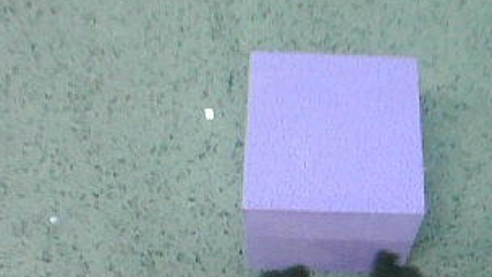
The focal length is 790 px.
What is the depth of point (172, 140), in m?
0.334
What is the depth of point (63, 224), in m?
0.314
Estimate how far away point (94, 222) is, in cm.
31.5
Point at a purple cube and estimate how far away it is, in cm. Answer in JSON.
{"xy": [334, 196], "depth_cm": 26.0}
